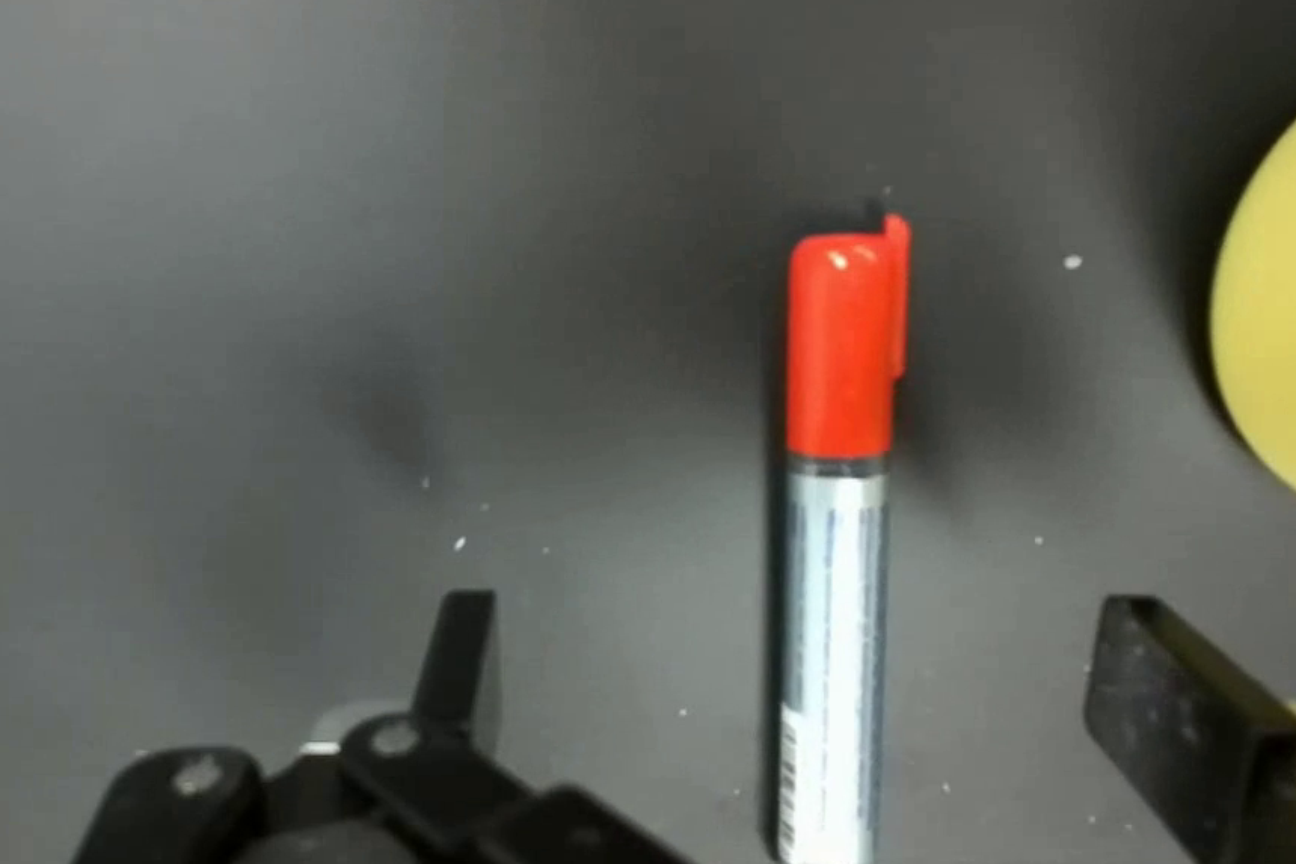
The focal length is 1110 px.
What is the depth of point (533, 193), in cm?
18.9
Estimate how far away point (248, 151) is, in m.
0.18
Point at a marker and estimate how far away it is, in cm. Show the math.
Location: (847, 267)
Endpoints: (787, 541), (887, 545)
Size in the image = √((887 − 787)² + (545 − 541)²) = 100 px
True size ≈ 1.8 cm
Depth = focal length × true size / size in the image = 1110 × 1.8 / 100 = 20.0 cm
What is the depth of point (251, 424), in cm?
19.7
